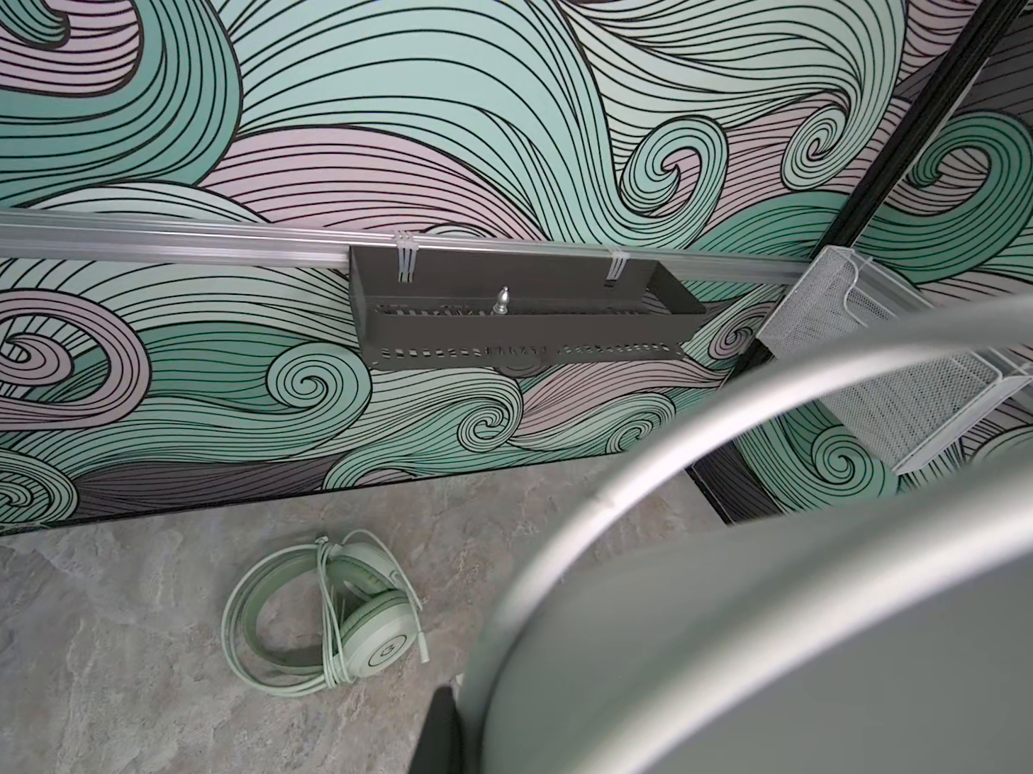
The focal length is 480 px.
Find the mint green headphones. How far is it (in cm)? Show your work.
Pixel: (366, 589)
Edge pixels: (222, 641), (412, 588)
Apparent size = sqrt((412 - 222)^2 + (641 - 588)^2) = 197 px
Actual size ≈ 24.5 cm
Depth = focal length * actual size / apparent size = 480 * 24.5 / 197 = 59.7 cm
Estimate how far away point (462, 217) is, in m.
0.559
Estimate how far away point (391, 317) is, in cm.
43.8
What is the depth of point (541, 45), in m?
0.463
